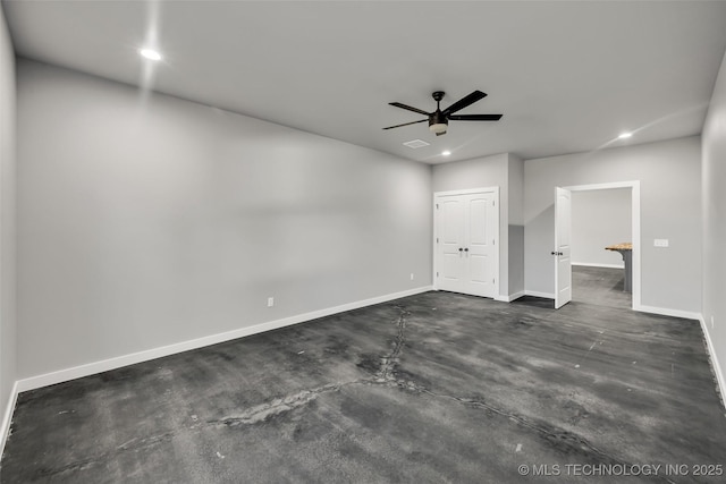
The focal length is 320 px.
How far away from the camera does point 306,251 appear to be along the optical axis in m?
4.68

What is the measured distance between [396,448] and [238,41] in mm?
3072

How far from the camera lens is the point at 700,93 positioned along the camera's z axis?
3.32 metres

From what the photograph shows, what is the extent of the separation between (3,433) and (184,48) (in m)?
2.95

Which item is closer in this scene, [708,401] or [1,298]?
[1,298]

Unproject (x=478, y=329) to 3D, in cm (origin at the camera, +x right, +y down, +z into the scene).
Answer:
(154, 117, 431)

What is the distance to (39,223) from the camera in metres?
2.75

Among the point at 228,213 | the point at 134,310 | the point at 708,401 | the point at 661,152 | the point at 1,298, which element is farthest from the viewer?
the point at 661,152

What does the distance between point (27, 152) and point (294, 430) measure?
123 inches

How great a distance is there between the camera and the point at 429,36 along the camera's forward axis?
2.40 meters

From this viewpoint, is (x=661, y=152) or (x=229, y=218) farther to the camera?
(x=661, y=152)

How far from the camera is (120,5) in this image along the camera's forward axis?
2086 mm

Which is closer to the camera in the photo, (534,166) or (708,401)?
(708,401)

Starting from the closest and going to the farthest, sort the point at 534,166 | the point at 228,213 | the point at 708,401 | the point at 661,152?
the point at 708,401, the point at 228,213, the point at 661,152, the point at 534,166

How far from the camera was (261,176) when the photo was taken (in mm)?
4176

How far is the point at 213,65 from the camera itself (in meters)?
2.81

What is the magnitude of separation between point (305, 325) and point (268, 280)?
828 mm

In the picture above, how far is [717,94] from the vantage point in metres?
2.96

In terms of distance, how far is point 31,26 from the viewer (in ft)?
7.50

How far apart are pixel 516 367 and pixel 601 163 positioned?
440 centimetres

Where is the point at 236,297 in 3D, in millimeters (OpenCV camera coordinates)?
(-1550, 681, 3953)

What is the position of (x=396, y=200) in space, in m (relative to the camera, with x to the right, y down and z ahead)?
(0.64, -0.80, 6.17)

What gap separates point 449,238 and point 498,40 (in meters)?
4.62
